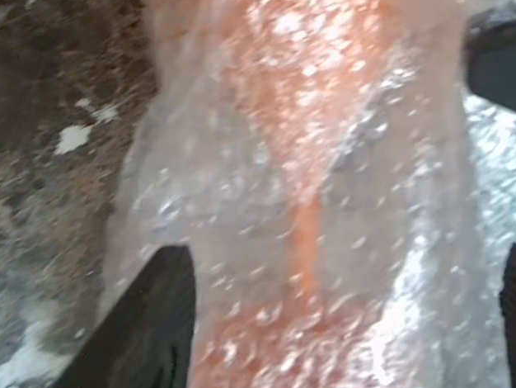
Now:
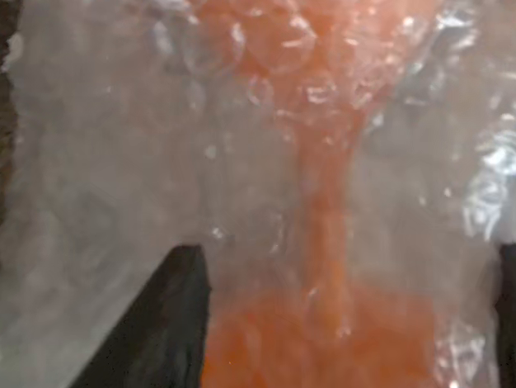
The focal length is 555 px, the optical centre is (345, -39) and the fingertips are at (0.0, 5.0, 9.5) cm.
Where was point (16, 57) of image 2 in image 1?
[72, 142]
